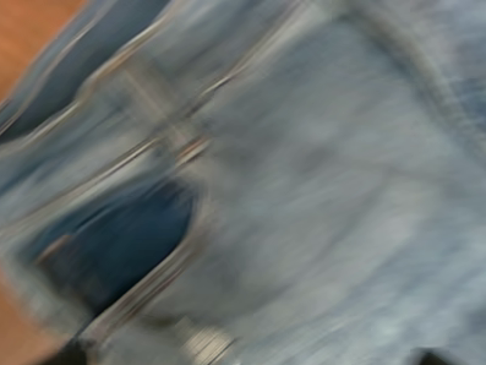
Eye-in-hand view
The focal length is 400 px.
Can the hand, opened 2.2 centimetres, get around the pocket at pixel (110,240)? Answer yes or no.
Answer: no
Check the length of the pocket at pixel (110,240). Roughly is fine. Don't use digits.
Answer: eight centimetres
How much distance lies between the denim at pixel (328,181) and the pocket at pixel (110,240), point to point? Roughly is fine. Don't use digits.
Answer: eleven centimetres
